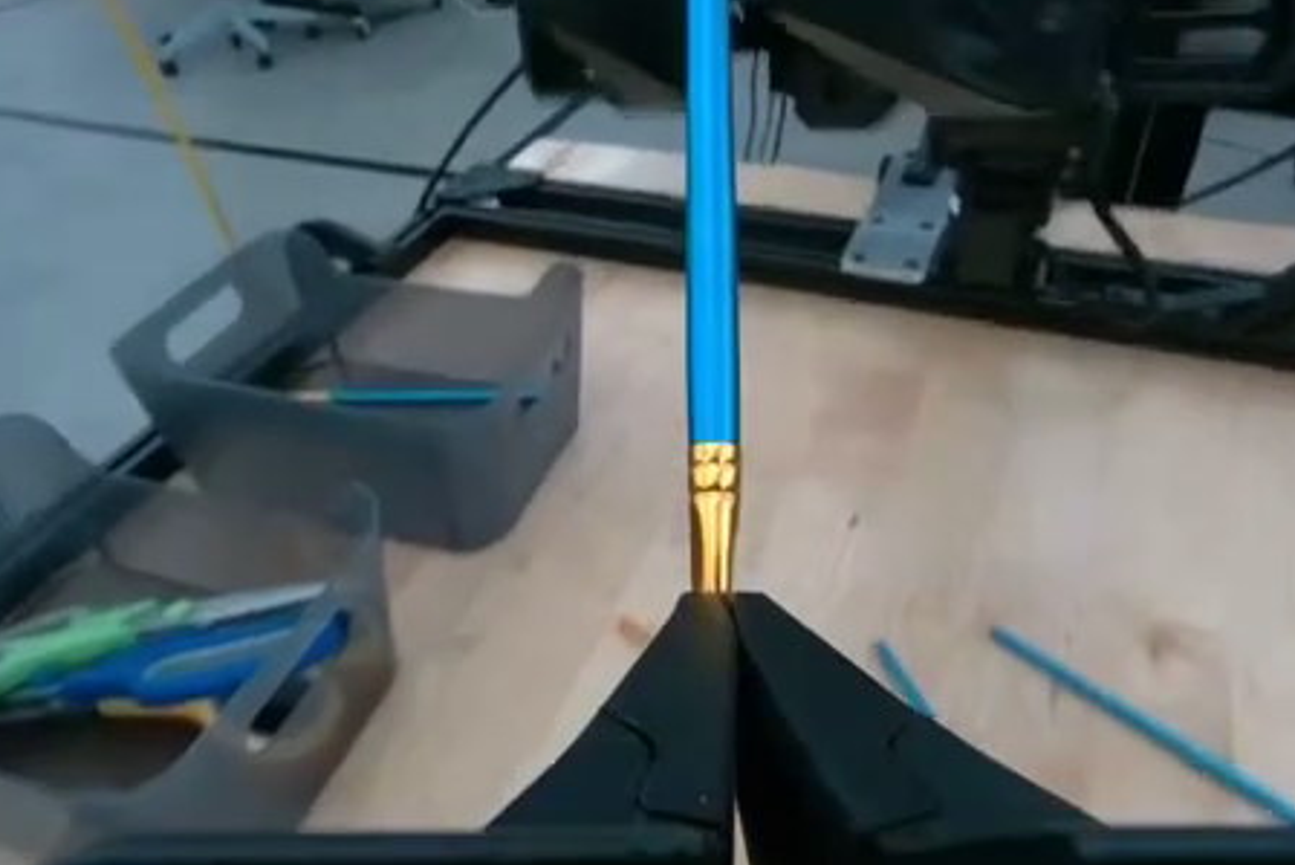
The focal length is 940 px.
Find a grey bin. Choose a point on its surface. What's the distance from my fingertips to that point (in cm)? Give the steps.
Where the fingertips would meet: pixel (718, 624), depth ≈ 11.0 cm
Grey bin: pixel (281, 322), depth ≈ 52.4 cm
Forward = object depth - fingertip depth = 52.4 - 11.0 = 41.4 cm
Right of the fingertips ≈ -20.7 cm
Down from the fingertips ≈ -9.6 cm
Total distance = sqrt(forward^2 + right^2 + down^2) = sqrt(41.4^2 + (-20.7)^2 + (-9.6)^2) = 47.3 cm
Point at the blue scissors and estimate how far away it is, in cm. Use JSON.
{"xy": [145, 658], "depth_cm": 33.1}
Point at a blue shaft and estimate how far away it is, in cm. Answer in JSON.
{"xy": [712, 50], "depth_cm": 12.2}
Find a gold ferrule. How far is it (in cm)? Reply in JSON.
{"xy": [712, 455], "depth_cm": 10.8}
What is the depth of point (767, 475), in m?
0.46
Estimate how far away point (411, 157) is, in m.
2.96
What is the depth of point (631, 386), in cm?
51.8
